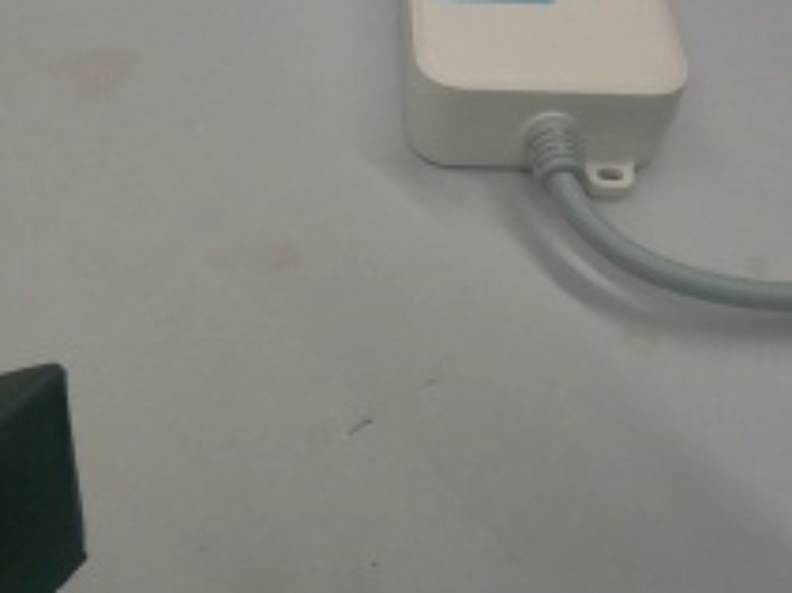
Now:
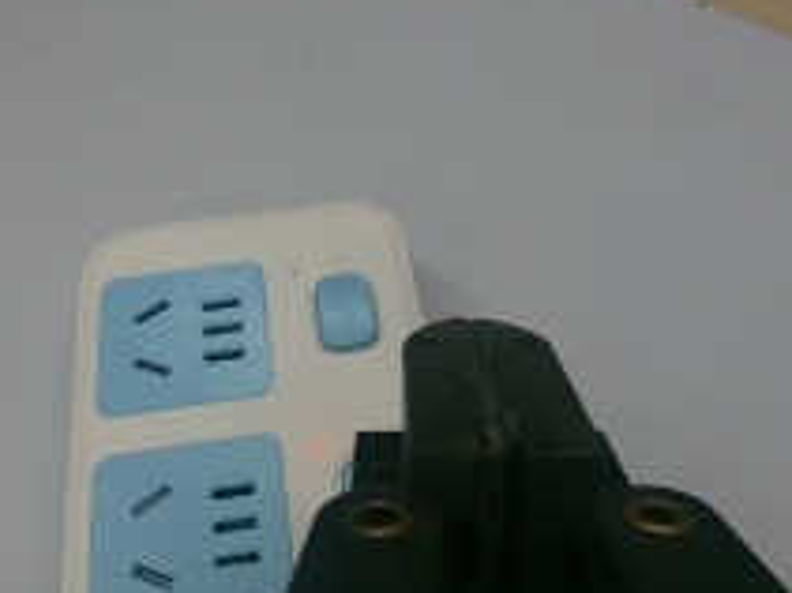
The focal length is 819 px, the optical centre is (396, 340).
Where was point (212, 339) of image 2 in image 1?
out of view
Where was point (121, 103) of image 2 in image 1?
out of view
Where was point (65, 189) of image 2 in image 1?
out of view
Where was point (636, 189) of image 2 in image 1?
out of view
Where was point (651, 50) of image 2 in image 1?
out of view
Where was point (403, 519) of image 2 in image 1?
on the gripper
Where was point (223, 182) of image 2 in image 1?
out of view
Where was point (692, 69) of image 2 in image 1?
out of view
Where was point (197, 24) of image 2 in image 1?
out of view
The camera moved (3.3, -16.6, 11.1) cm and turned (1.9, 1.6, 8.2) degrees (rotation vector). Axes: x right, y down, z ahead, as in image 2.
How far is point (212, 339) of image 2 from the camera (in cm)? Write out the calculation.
Same point in image 1: out of view, so can't triangulate
Depth ≈ 16.3 cm
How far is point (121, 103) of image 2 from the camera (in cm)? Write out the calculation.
Same point in image 1: out of view, so can't triangulate
Depth ≈ 24.8 cm
